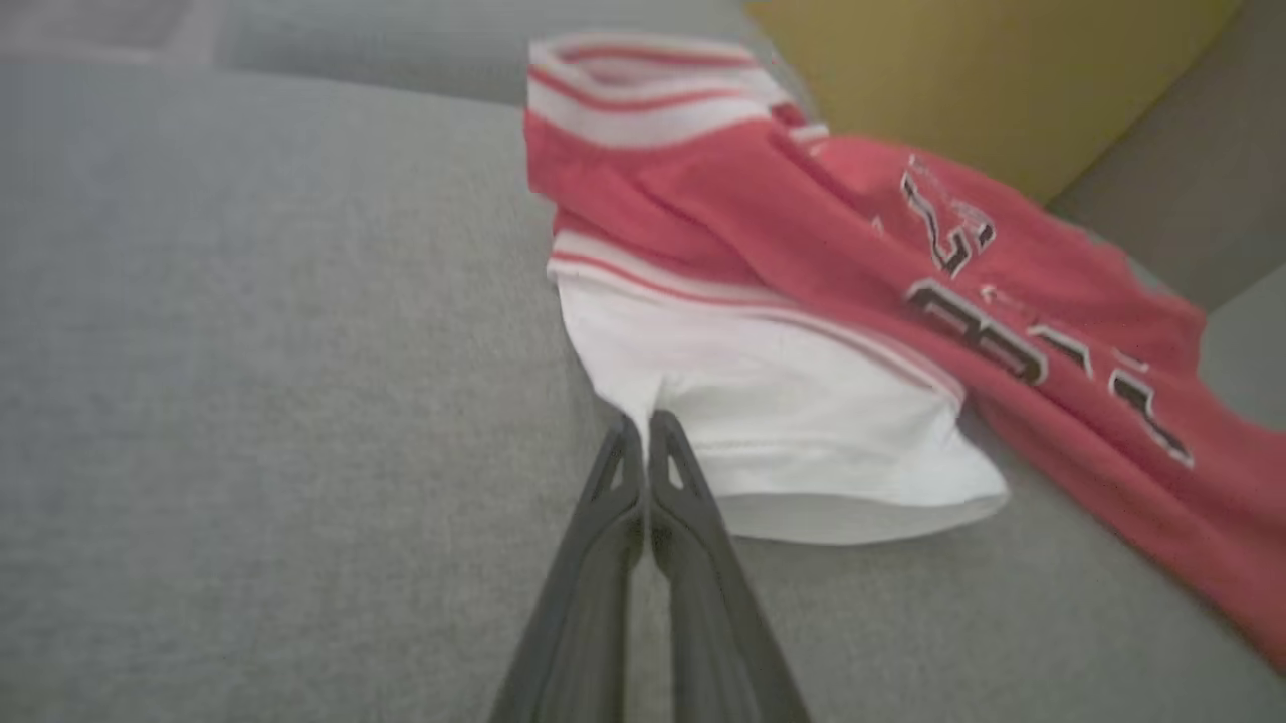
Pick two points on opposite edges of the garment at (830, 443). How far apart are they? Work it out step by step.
Real size ≈ 13.6 cm
Opposite edges: (570, 339), (994, 510)
Size in the image = sqrt((994 - 570)^2 + (510 - 339)^2) = 457 px
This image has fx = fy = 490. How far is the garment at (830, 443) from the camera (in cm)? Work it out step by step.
Depth = focal length * real size / size in the image = 490 * 13.6 / 457 = 14.6 cm
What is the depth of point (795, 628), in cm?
12.7
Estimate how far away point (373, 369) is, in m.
0.134
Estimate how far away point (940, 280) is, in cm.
16.5
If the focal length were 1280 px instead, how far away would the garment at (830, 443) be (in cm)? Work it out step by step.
Depth = focal length * real size / size in the image = 1280 * 13.6 / 457 = 38.1 cm
